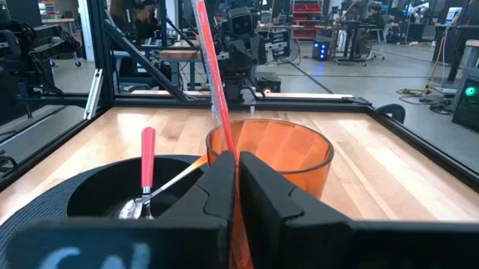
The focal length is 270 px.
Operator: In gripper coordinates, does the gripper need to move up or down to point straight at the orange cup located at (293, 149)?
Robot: down
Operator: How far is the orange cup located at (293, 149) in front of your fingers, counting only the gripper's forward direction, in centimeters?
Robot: 10.7 centimeters
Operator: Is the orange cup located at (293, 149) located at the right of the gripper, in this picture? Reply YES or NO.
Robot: YES
